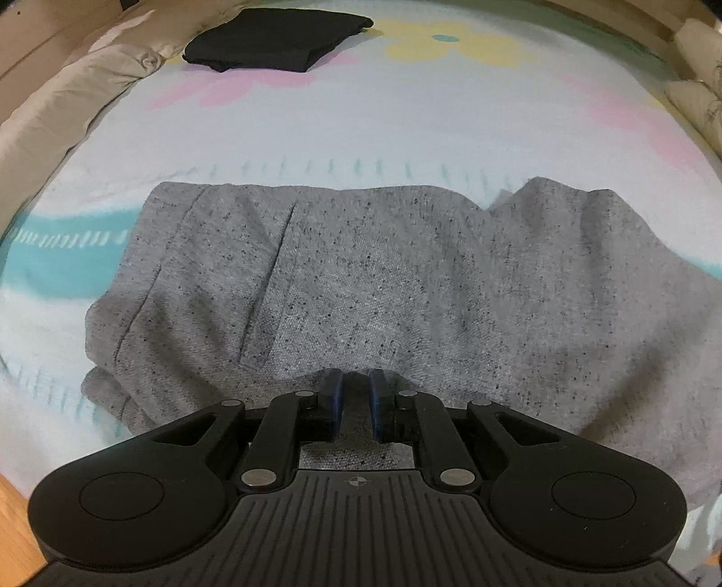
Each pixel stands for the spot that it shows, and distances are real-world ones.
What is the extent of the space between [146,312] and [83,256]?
14.8 centimetres

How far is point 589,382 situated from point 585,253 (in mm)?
80

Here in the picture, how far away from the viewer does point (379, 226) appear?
175mm

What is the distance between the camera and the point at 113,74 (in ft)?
1.118

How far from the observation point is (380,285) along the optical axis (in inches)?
6.30

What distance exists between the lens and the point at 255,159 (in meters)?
0.253

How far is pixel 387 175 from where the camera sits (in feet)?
0.788

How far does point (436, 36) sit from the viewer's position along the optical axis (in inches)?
16.51

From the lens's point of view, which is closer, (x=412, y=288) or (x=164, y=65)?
(x=412, y=288)

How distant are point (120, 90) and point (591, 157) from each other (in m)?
0.682

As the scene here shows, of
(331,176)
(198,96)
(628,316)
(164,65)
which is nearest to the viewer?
(628,316)

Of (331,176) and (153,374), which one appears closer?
(153,374)

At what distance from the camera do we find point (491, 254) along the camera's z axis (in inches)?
6.70

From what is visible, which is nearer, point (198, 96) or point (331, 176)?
point (331, 176)

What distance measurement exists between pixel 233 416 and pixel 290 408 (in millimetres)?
17

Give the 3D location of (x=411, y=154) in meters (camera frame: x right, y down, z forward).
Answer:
(0.045, -0.125, 0.254)

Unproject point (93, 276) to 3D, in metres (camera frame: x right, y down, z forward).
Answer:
(-0.202, -0.023, 0.199)

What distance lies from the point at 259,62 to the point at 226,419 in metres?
0.439

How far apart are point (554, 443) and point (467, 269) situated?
4.41 inches

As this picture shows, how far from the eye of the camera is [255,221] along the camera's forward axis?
17.6 cm

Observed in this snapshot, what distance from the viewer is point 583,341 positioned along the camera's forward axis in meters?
0.151

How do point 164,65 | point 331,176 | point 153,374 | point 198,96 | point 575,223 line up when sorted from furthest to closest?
point 164,65 → point 198,96 → point 331,176 → point 575,223 → point 153,374

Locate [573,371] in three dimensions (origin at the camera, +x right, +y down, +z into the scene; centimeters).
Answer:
(11.3, 3.4, 14.6)
